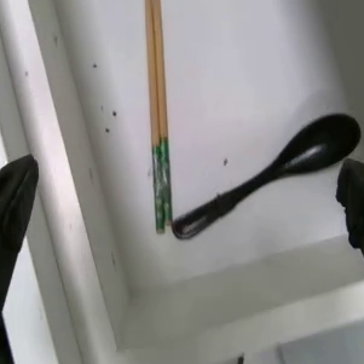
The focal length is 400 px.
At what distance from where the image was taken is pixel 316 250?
309mm

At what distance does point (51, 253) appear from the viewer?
18.2cm

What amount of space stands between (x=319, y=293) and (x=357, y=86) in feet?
0.725

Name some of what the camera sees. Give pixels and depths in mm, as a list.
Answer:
- black spoon (274,174): 342 mm

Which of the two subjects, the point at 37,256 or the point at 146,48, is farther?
the point at 146,48

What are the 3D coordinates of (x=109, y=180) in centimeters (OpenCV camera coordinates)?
(-6.5, -0.1, 34.6)

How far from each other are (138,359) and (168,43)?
0.864ft

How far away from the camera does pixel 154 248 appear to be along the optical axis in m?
0.342

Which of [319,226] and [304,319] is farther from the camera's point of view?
[319,226]

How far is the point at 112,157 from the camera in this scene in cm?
34.7

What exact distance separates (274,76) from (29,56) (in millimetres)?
223

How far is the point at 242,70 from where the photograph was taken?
35.0 cm

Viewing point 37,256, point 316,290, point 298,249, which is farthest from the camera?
point 298,249

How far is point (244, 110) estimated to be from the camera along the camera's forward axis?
0.348 metres

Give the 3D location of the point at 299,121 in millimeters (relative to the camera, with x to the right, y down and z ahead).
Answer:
(101, -53, 349)

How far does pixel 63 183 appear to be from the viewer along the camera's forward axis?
19.2 centimetres

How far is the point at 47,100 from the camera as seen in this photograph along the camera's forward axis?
0.195 metres

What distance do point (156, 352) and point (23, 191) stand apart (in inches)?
4.76
